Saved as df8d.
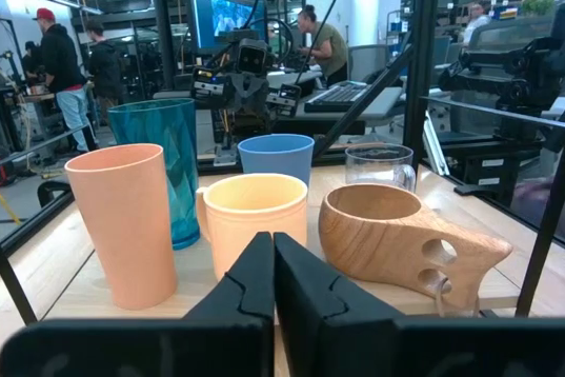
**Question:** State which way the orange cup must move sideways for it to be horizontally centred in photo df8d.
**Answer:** right

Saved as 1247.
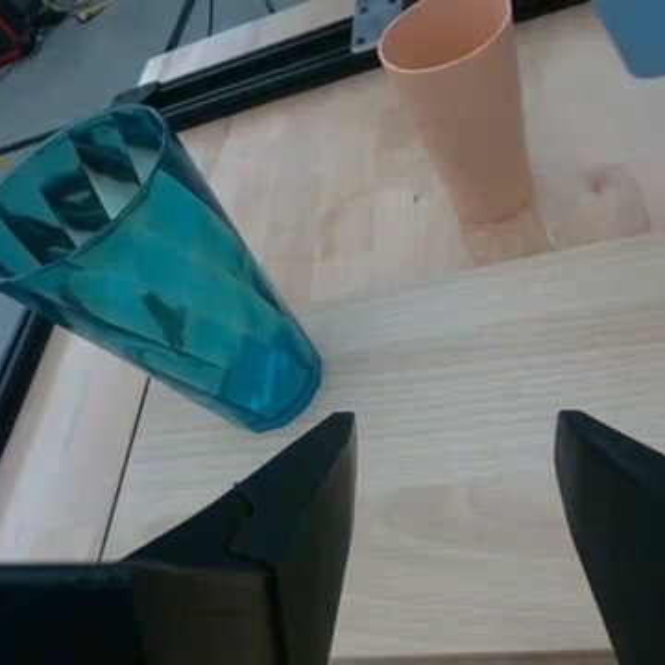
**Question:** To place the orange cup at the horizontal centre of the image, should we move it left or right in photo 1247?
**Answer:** left

